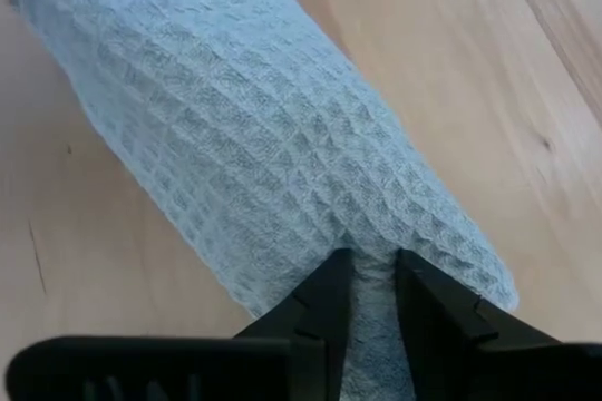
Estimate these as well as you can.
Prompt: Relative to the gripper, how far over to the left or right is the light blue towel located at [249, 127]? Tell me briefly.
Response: Maybe 3.4 centimetres left.

